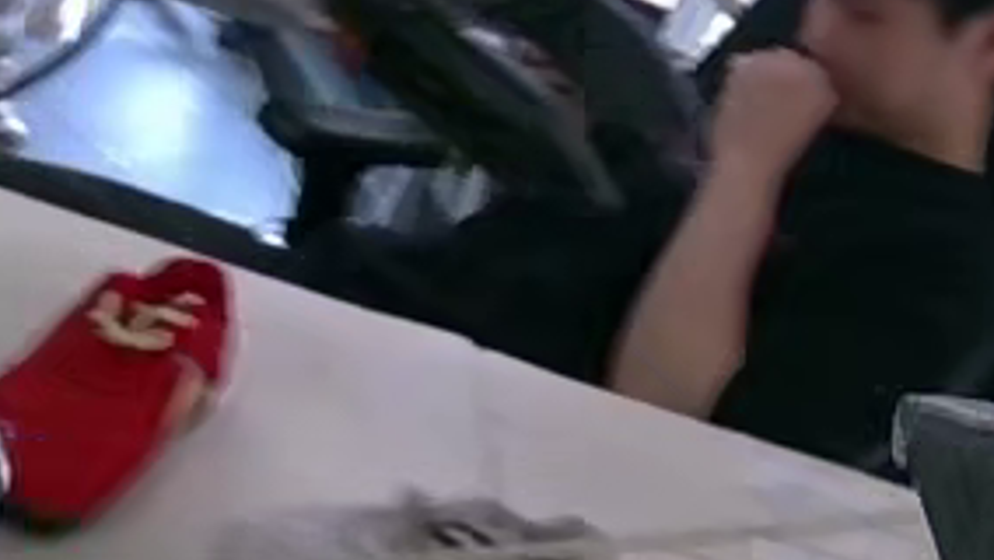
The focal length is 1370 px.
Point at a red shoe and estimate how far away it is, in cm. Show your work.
Pixel: (124, 376)
Opposite edges: (56, 324), (164, 443)
Apparent size = √((164 − 56)² + (443 − 324)²) = 161 px
Physical size ≈ 7.1 cm
Distance = focal length × physical size ÷ apparent size = 1370 × 7.1 ÷ 161 = 60.4 cm
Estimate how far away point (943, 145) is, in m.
1.023
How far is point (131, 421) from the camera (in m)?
0.576
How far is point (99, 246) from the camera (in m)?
0.750
